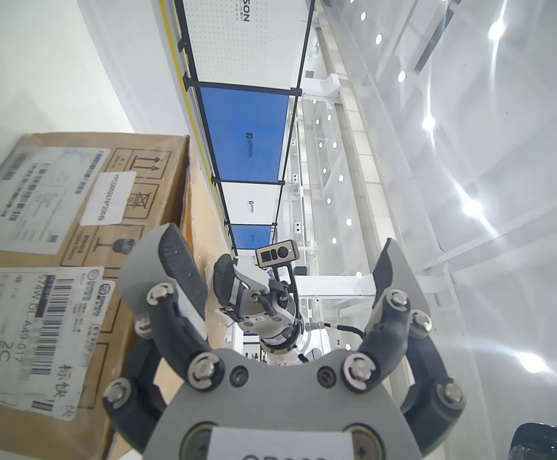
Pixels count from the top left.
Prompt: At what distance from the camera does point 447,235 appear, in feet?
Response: about 14.8 feet

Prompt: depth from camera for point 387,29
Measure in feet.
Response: about 17.8 feet

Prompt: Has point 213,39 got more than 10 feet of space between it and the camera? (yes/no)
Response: no

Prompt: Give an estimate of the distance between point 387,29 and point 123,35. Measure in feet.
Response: about 24.2 feet

